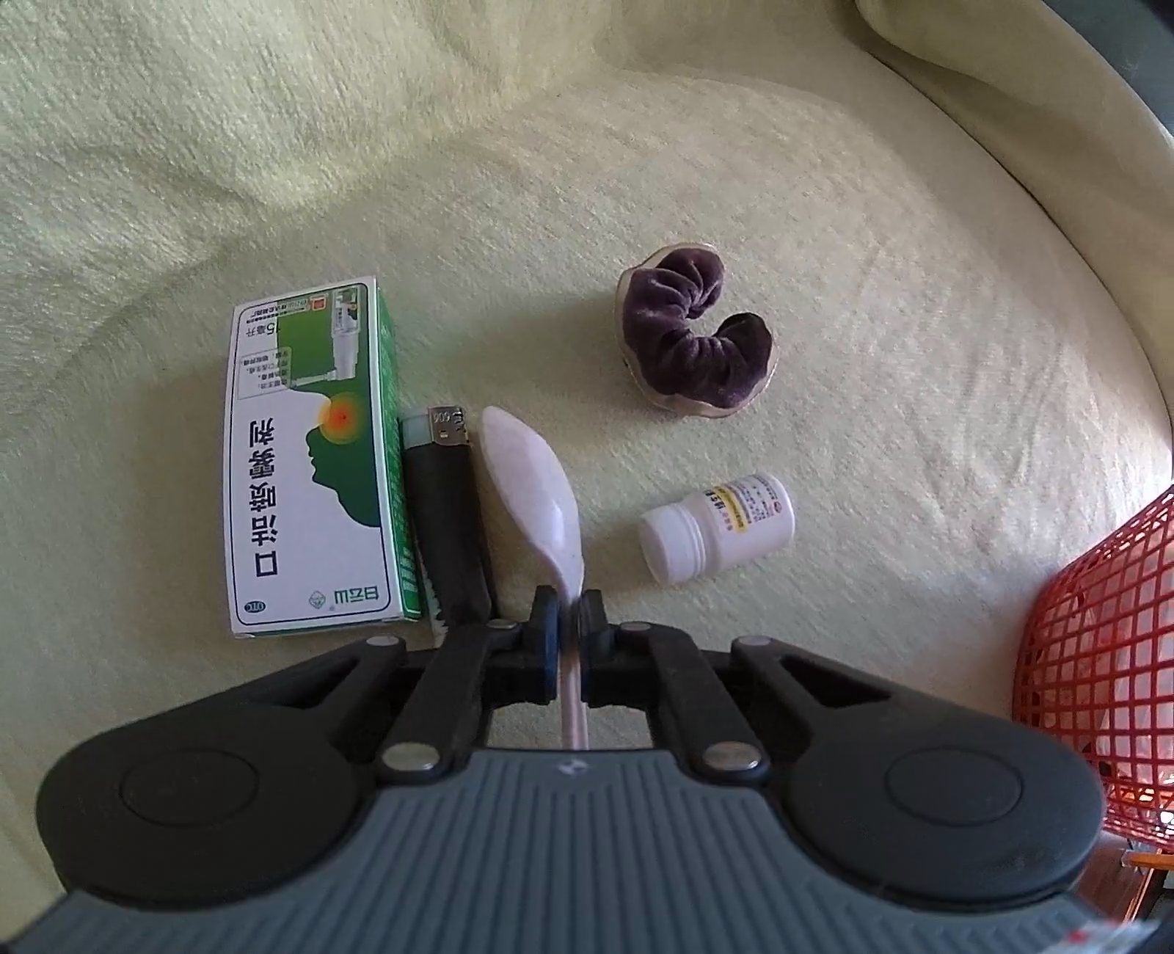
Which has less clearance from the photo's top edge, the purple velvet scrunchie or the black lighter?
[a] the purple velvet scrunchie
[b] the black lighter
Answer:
[a]
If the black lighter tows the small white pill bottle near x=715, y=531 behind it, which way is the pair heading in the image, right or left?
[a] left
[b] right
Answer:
[a]
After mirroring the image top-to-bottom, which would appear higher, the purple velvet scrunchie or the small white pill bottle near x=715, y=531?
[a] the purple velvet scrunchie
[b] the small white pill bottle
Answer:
[b]
